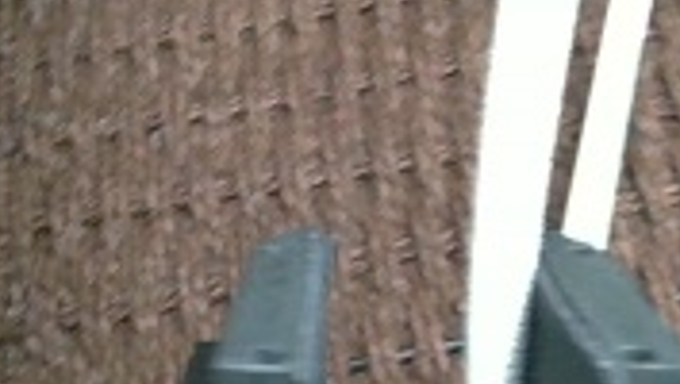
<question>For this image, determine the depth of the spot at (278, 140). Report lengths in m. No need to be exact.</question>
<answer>The camera is 0.23 metres from the spot at (278, 140).</answer>
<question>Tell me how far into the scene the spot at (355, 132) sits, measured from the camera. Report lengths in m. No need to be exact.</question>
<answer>It's about 0.23 metres away.</answer>
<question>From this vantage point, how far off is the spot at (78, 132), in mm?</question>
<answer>224 millimetres from the camera.</answer>
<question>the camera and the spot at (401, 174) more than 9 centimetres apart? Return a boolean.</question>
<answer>true</answer>
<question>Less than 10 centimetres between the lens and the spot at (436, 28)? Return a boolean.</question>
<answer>false</answer>
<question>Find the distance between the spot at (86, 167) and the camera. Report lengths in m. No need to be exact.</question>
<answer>Its depth is about 0.22 metres.</answer>
